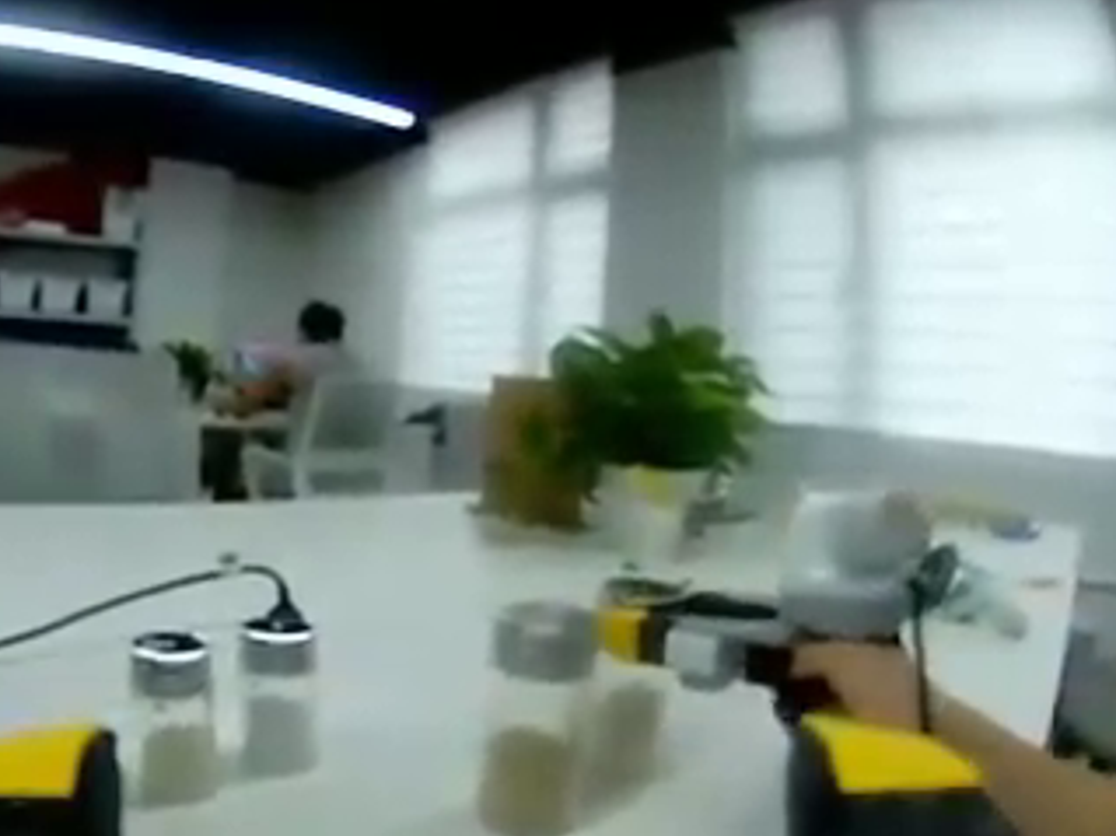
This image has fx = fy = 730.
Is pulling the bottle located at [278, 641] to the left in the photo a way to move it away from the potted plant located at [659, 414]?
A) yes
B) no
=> A
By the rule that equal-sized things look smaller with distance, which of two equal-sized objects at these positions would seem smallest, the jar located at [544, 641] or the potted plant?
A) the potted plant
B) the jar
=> A
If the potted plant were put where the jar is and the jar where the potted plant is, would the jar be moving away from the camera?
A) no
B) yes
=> B
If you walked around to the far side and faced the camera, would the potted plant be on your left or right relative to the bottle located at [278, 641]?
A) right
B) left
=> B
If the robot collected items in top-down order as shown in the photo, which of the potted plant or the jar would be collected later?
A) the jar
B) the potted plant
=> A
